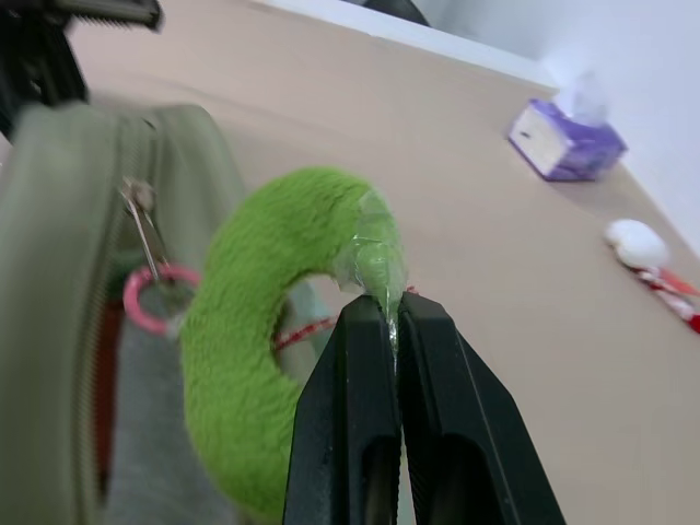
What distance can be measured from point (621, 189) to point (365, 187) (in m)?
0.56

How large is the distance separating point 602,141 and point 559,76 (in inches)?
10.42

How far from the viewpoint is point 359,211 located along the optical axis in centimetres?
10.4

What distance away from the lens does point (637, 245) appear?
0.43m

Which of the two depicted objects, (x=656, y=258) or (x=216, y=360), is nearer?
(x=216, y=360)

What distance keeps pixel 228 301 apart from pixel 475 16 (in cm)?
101.3

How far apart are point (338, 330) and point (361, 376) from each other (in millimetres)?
21

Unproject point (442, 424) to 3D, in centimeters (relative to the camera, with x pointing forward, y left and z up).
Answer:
(6.1, -1.3, -2.2)

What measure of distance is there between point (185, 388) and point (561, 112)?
543mm

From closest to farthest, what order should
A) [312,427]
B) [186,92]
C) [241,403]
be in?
[312,427] → [241,403] → [186,92]

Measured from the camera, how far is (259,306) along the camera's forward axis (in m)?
0.10

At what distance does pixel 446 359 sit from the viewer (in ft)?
0.23

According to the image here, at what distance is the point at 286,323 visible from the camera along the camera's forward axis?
10.8 centimetres

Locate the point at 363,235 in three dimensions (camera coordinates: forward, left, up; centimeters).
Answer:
(10.3, -0.4, 0.7)

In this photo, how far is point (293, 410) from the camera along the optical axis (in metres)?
0.09

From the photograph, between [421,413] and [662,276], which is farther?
[662,276]

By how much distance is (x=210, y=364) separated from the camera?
0.10 metres

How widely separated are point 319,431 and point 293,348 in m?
0.05

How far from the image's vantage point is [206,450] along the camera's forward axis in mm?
90

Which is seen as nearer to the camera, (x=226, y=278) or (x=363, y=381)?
(x=363, y=381)

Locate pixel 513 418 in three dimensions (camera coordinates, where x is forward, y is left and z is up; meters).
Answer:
(0.064, -0.025, -0.023)

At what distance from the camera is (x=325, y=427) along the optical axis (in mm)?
64

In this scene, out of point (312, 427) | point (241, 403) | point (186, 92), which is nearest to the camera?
point (312, 427)
